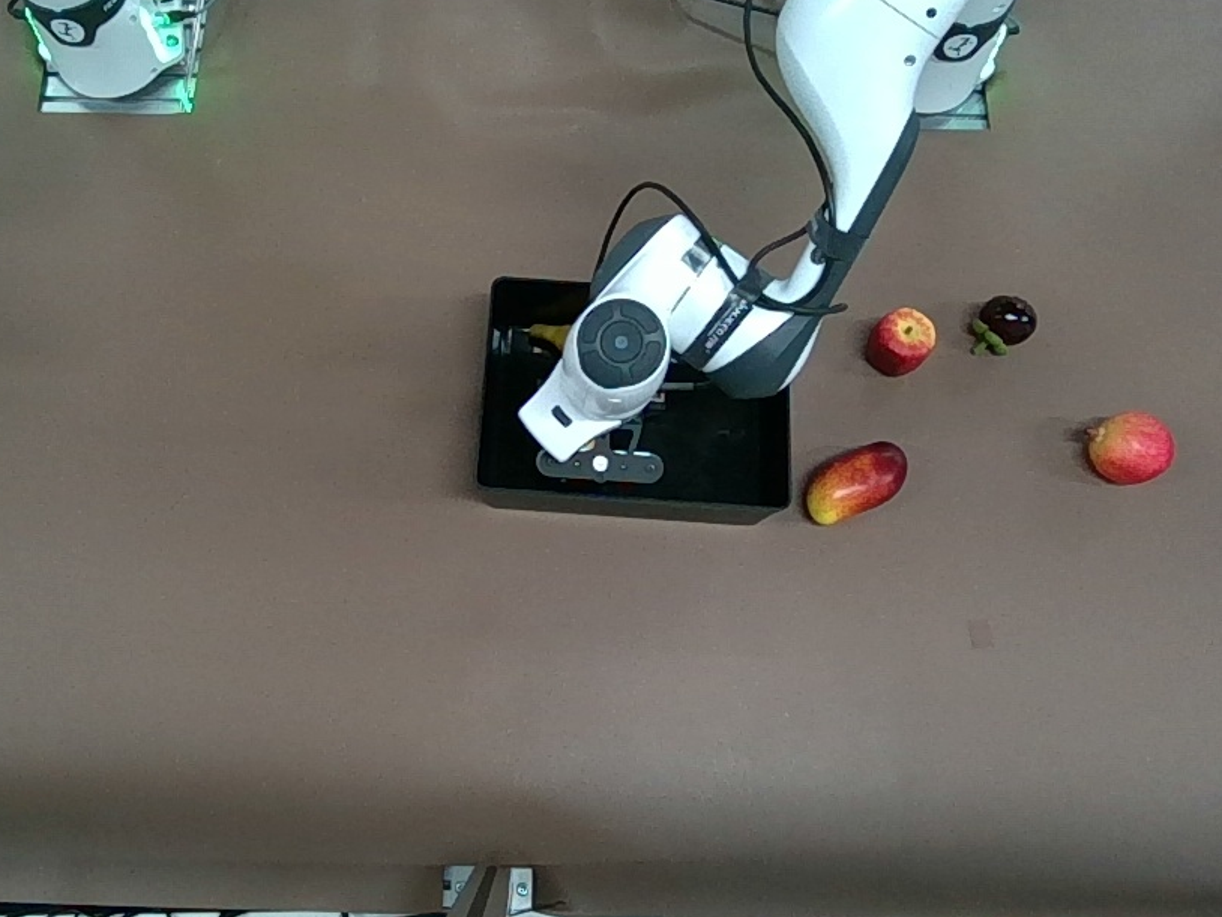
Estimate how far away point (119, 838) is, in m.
0.978
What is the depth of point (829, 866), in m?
0.970
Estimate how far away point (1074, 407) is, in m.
1.127
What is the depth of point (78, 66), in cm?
122.4
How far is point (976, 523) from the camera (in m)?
1.085
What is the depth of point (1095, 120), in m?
1.256
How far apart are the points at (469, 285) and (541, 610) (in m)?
0.400
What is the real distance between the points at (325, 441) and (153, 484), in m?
0.196
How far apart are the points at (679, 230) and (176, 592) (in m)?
0.654
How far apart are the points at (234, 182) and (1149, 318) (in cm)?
112.1
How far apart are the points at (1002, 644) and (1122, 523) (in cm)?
20.4
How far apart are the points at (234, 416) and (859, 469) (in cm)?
69.7
